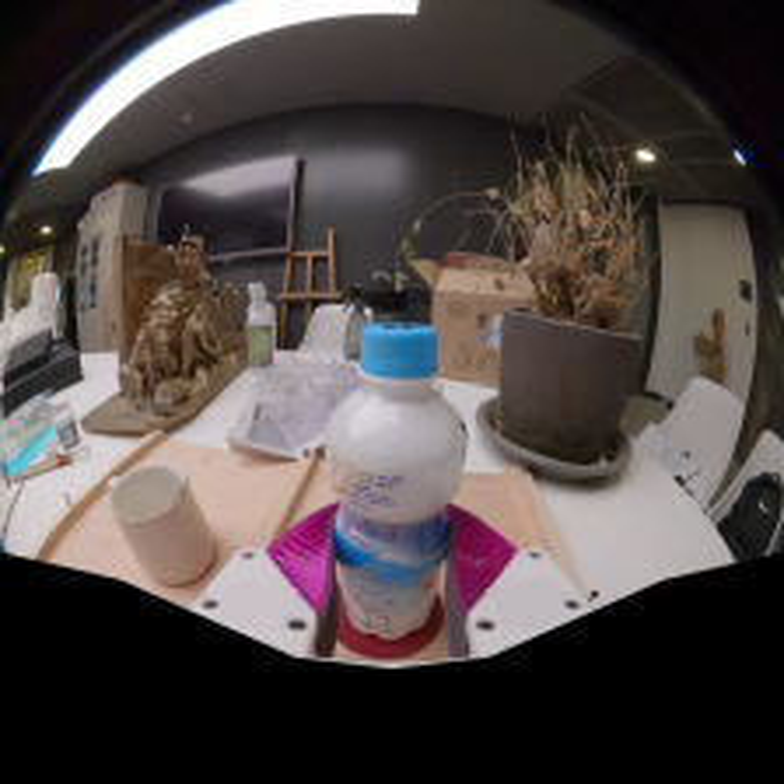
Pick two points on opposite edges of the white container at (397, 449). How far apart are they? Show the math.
Actual size ≈ 4.3 cm
Edge pixels: (334, 481), (456, 481)
Apparent size = 456 - 334 = 122 px
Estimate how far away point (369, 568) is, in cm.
11.2
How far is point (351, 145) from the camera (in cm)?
188.2
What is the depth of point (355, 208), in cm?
207.3
